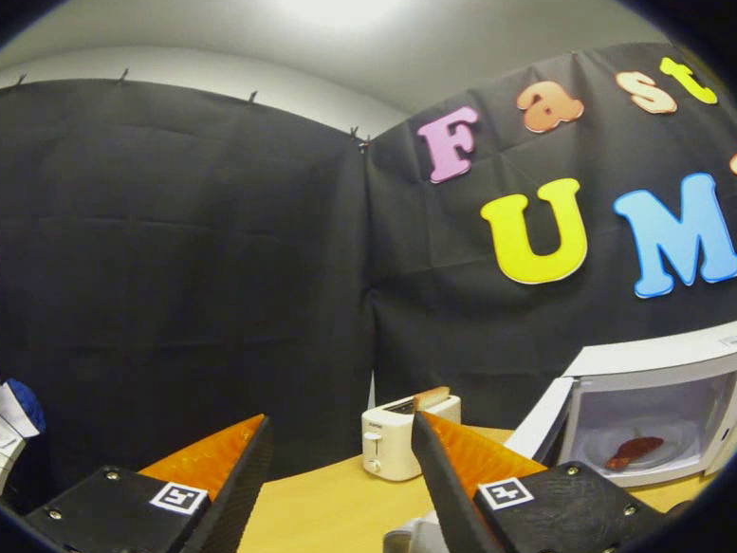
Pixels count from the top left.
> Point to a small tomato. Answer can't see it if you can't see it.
can't see it
